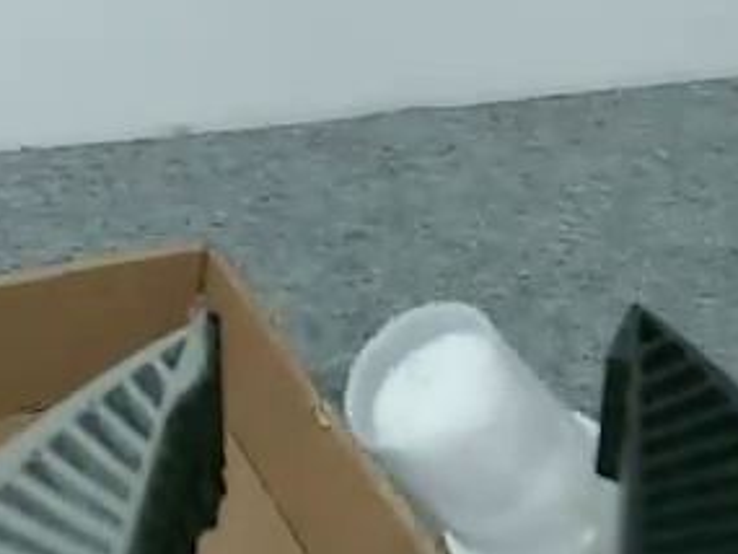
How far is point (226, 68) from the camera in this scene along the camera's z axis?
1.782 ft

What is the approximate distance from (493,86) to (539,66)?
29 millimetres

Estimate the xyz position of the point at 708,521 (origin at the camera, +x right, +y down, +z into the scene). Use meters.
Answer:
(0.026, 0.019, 0.093)

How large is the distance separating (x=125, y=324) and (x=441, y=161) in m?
0.226

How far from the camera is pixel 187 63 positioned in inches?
20.99

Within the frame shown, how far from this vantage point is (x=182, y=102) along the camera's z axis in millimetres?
544

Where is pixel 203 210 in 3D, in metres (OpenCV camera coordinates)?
(-0.071, -0.028, 0.498)

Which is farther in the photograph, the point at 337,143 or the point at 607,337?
the point at 337,143

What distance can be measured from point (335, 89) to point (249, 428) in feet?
0.816

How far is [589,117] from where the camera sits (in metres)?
0.627

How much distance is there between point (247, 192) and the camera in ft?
1.688

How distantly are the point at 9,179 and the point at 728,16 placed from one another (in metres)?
0.418

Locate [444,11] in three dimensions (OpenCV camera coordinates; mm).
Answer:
(38, -134, 579)

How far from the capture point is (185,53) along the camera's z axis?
529mm

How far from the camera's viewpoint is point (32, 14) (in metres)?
0.486

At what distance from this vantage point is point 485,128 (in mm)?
598

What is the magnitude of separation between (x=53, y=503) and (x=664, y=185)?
1.676 feet

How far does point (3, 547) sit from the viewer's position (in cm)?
9.3

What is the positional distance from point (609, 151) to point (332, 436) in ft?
1.053
